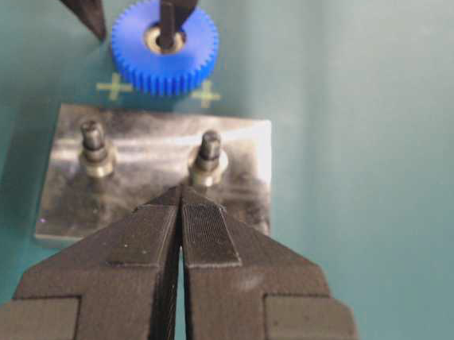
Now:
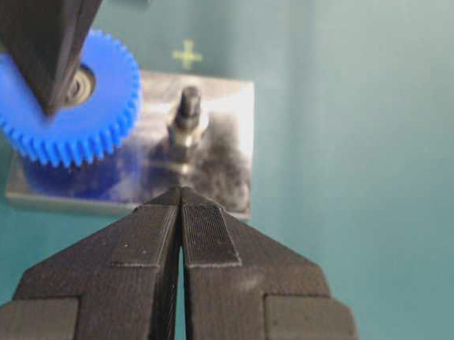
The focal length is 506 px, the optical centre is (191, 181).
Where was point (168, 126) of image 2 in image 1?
[188, 167]
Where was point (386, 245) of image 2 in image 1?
[405, 281]
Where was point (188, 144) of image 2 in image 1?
[208, 184]
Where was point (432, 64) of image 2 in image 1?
[447, 99]
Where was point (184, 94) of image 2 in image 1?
[204, 138]
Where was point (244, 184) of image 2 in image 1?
[263, 222]
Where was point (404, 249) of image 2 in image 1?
[423, 284]
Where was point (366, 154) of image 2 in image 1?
[383, 189]
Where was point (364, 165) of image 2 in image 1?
[382, 200]
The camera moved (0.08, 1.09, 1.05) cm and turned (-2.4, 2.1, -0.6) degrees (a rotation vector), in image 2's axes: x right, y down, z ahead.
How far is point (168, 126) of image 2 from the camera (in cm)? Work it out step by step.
In image 1: (188, 167)
Lens distortion: small
With the camera's turn undone = (188, 167) rotated by (2.4, -2.1, 0.6) degrees = (170, 146)
Disparity in y = 146 - 126 = 20 px
Pixels from centre = 146 - 181 = -35 px
Depth = (focal length * move down - pixels from centre * move ahead) / disparity = (506 * 1.09 - (-35) * 1.05) / 20 = (551.54 - (-36.75)) / 20 = 588.29 / 20 = 29.4 cm
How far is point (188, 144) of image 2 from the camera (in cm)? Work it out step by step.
In image 1: (208, 184)
Lens distortion: small
With the camera's turn undone = (208, 184) rotated by (2.4, -2.1, 0.6) degrees = (190, 163)
Disparity in y = 163 - 144 = 19 px
Pixels from centre = 163 - 181 = -18 px
Depth = (focal length * move down - pixels from centre * move ahead) / disparity = (506 * 1.09 - (-18) * 1.05) / 19 = (551.54 - (-18.9)) / 19 = 570.44 / 19 = 30.0 cm
